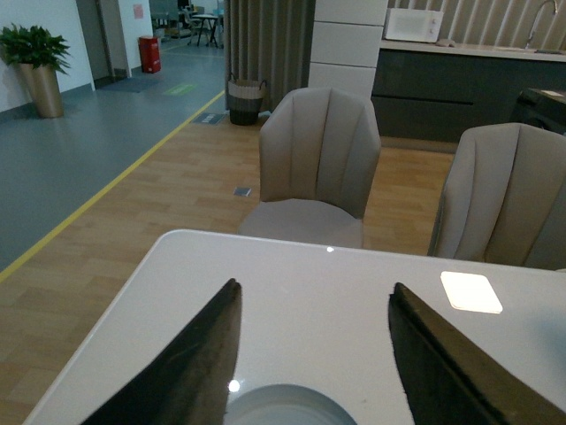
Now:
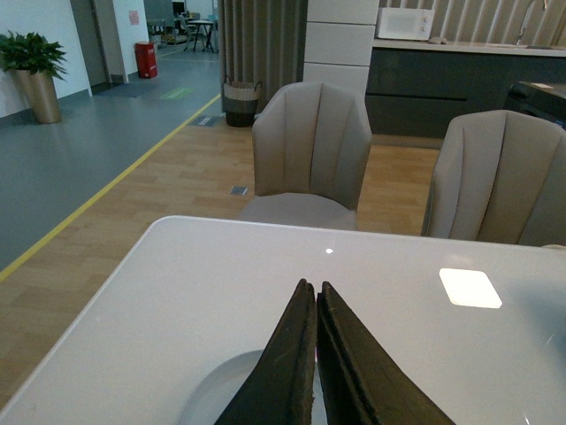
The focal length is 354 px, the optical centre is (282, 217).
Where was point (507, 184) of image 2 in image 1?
[518, 199]
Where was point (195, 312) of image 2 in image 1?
hidden
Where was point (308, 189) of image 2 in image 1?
[314, 197]
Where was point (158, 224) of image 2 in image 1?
[166, 238]
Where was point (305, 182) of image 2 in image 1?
[311, 189]
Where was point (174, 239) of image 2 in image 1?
[181, 254]
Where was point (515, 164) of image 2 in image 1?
[527, 179]
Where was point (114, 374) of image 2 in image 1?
hidden
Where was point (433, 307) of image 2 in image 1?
hidden
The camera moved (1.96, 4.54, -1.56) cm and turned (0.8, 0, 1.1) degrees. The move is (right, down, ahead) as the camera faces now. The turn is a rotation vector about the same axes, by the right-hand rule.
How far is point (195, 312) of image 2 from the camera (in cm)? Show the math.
Same point in image 1: hidden, so can't triangulate
Depth ≈ 56.6 cm
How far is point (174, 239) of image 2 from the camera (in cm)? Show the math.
Same point in image 1: (181, 254)
Lens distortion: small
Corrected for the turn = (181, 254) rotated by (-0.8, 0, -1.1) degrees = (182, 261)
Shift in y = 261 - 239 = 22 px
Pixels from centre = 261 - 217 = 44 px
Depth = (focal length * move down - pixels from centre * move ahead) / shift = (354 * 4.54 - 44 * (-1.56)) / 22 = (1607.16 - (-68.64)) / 22 = 1675.8 / 22 = 76.2 cm
